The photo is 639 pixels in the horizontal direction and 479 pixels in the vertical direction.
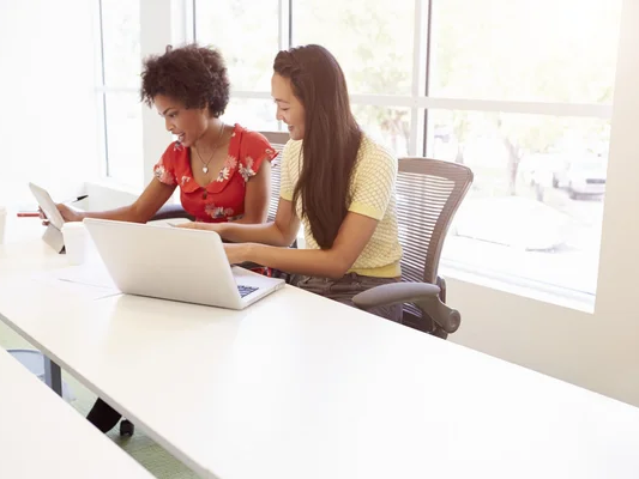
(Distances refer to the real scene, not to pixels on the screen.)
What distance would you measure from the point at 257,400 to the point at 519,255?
2.04 metres

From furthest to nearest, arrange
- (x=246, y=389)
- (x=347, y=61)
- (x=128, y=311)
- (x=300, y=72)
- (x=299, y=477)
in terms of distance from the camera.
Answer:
(x=347, y=61) → (x=300, y=72) → (x=128, y=311) → (x=246, y=389) → (x=299, y=477)

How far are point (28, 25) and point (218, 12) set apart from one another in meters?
1.55

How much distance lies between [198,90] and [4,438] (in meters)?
1.52

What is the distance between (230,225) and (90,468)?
1.23 metres

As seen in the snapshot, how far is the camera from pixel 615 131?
2335mm

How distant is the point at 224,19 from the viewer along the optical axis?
4.39 meters

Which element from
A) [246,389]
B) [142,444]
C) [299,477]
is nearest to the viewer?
[299,477]

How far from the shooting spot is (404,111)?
3.23m

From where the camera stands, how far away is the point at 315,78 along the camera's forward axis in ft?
6.24

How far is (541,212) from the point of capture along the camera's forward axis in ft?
9.27

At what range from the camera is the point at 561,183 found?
2.74 meters

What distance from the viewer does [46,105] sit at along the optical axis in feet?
17.4

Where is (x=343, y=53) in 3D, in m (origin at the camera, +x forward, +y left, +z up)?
(3.48, -0.11, 0.87)

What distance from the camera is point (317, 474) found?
2.99 ft

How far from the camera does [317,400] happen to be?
44.0 inches

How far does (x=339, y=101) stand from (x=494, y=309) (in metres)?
1.24

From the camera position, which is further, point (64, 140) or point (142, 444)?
point (64, 140)

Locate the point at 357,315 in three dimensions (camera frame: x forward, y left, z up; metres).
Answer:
(1.53, -0.08, -0.16)

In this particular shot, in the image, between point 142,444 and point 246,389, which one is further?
point 142,444

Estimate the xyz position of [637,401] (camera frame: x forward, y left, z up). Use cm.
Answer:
(235, -101, -52)

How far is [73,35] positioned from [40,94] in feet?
1.68
